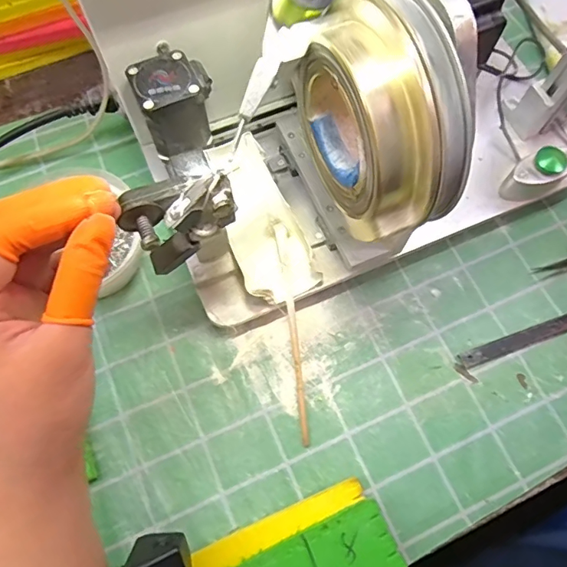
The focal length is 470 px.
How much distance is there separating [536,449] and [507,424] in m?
0.025

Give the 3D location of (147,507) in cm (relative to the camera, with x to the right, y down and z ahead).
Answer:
(-9.1, 15.1, 31.6)

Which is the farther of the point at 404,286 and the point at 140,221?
the point at 404,286

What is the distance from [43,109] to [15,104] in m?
0.028

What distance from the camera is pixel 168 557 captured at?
0.793 ft

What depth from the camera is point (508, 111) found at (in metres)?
0.404

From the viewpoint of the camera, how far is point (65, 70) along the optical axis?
0.456 metres

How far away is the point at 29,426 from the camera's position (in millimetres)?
214

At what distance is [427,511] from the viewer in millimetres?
319

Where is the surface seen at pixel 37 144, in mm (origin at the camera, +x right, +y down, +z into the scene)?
(-222, -125, 424)

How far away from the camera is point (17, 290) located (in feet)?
0.804

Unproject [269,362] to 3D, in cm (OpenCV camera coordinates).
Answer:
(-1.1, 5.9, 35.4)

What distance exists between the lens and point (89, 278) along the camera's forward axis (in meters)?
0.225

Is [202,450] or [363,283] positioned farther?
[363,283]

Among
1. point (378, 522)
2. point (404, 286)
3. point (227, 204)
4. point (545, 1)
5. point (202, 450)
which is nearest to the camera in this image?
point (227, 204)

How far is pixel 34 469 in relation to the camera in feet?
0.712

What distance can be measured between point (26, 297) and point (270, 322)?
17.2 cm

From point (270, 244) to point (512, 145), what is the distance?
0.221m

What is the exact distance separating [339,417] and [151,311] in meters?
0.165

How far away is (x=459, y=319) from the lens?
36.6cm

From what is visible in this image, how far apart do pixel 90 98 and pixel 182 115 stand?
0.353ft

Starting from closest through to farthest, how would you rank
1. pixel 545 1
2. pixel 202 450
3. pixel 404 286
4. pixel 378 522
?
pixel 378 522
pixel 202 450
pixel 404 286
pixel 545 1
